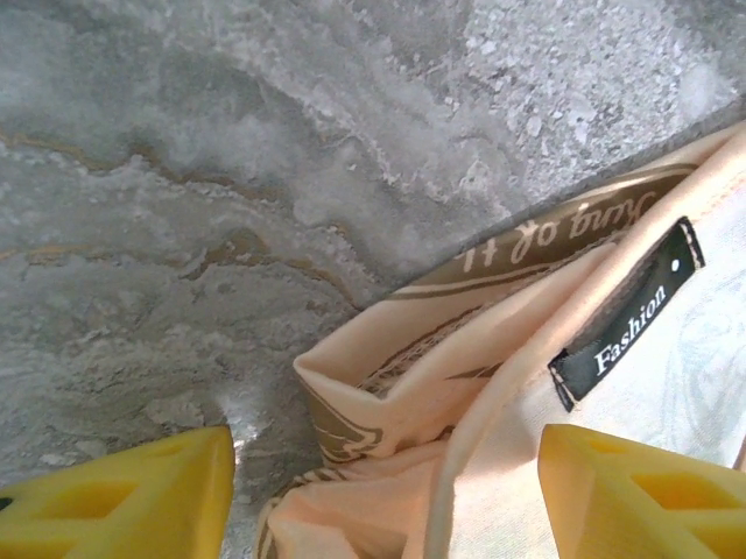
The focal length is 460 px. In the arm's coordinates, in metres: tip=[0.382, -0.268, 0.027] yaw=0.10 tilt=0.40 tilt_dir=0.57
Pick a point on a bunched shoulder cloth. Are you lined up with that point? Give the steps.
Bunched shoulder cloth: pixel (466, 386)
Going straight down, the gripper lands at: (385, 452)
Error right in the picture ≈ 0.016 m
Error up in the picture ≈ 0.013 m
Picture right, in the arm's axes = (cos(yaw), sin(yaw)) = (cos(0.10), sin(0.10)) = (0.995, 0.100)
Picture up, in the arm's axes = (-sin(yaw), cos(yaw)) = (-0.100, 0.995)
Move = error right × picture right + error up × picture up = 0.016 × (0.995, 0.100) + 0.013 × (-0.100, 0.995) = (0.015, 0.015) m
Goal = tip + move = (0.382, -0.268) + (0.015, 0.015) = (0.397, -0.253) m
Distance to move = √(0.015² + 0.015²) = 0.021 m
Lined up (within 0.02 m)? 0.021 ≥ 0.02, so no
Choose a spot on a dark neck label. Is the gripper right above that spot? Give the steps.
Dark neck label: pixel (630, 315)
Going straight down, the gripper lands at: (385, 452)
Error right in the picture ≈ 0.056 m
Error up in the picture ≈ 0.025 m
Picture right, in the arm's axes = (cos(yaw), sin(yaw)) = (cos(0.10), sin(0.10)) = (0.995, 0.100)
Picture up, in the arm's axes = (-sin(yaw), cos(yaw)) = (-0.100, 0.995)
Move = error right × picture right + error up × picture up = 0.056 × (0.995, 0.100) + 0.025 × (-0.100, 0.995) = (0.053, 0.030) m
Goal = tip + move = (0.382, -0.268) + (0.053, 0.030) = (0.435, -0.238) m
Distance to move = √(0.053² + 0.030²) = 0.061 m
Lined up (within 0.02 m)? 0.061 ≥ 0.02, so no
